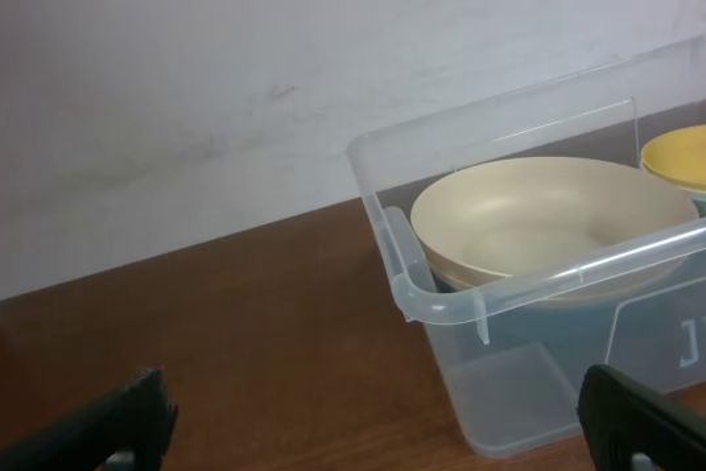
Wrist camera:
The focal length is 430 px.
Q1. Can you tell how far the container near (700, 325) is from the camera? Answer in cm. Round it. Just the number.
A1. 22

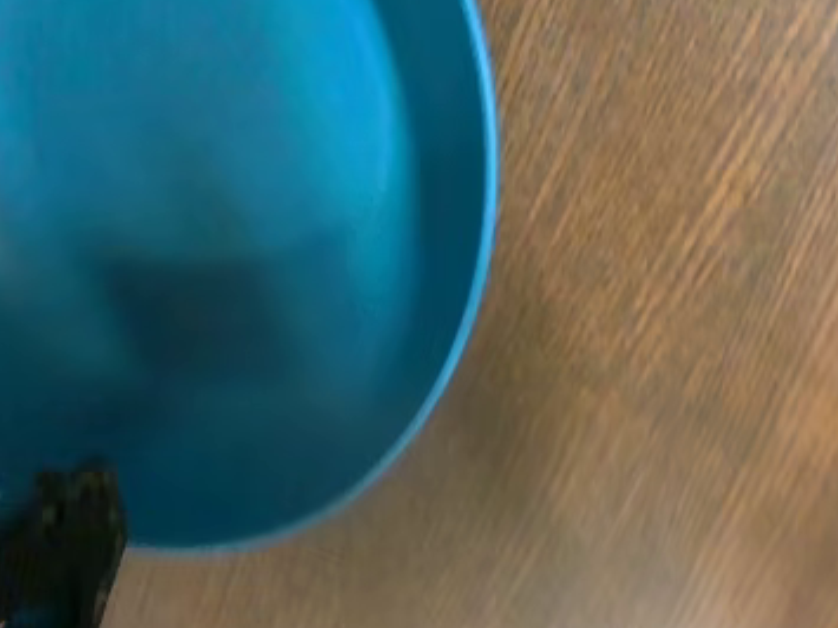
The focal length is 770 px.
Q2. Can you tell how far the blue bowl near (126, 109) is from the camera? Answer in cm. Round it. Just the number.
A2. 22

